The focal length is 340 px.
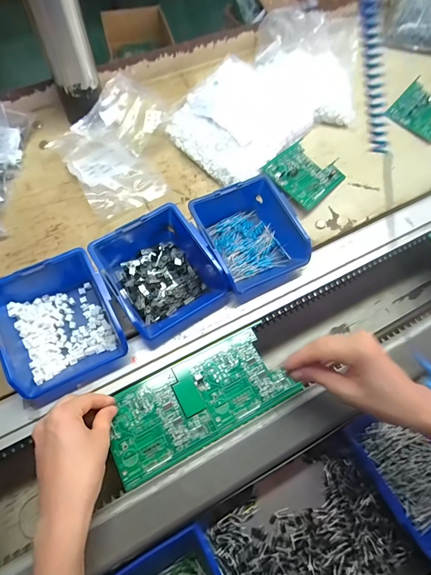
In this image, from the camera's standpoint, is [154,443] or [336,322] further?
[336,322]

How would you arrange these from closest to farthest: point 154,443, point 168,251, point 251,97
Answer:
point 154,443 → point 168,251 → point 251,97

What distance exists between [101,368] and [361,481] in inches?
12.90

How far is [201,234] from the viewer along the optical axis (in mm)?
416

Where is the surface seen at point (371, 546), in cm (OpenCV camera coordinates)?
(16.4, 27.3, 36.1)

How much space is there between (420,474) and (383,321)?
0.775 feet

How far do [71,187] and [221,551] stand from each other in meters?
0.491

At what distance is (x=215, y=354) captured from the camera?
41.4 centimetres

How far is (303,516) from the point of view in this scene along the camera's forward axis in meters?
0.384

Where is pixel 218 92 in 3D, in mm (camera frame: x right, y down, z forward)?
(5, -304, 534)

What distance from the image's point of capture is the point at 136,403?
387 millimetres

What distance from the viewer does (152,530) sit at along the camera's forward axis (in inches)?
13.16

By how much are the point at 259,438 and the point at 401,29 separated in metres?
0.801

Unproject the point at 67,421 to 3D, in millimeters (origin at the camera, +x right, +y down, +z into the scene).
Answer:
(-132, 119, 305)

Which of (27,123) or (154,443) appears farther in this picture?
(27,123)

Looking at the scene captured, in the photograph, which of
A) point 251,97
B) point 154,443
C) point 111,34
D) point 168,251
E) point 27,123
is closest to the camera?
point 154,443

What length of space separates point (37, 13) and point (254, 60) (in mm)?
374

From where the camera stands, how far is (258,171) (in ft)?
1.687

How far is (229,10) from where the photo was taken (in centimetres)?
144.8

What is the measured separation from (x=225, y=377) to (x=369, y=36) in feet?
1.092

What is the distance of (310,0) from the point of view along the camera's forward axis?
1700mm

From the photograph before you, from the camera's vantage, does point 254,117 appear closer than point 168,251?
No

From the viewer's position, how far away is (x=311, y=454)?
416 mm
